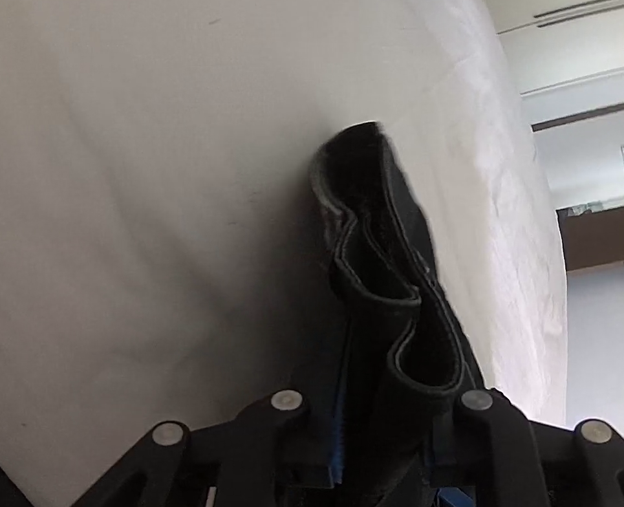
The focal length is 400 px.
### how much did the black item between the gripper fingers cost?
i can't tell its price from a photo.

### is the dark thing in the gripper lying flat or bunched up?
bunched up in folds

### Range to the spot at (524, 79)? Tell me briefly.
The depth of the spot at (524, 79) is 207.9 cm.

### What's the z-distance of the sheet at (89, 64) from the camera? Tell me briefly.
The sheet at (89, 64) sits 11.0 cm from the camera.

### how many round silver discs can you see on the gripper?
there are four round silver discs on the gripper.

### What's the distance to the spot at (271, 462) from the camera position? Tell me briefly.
The depth of the spot at (271, 462) is 6.7 cm.

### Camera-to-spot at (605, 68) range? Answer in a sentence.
The spot at (605, 68) has a depth from the camera of 174.6 cm.

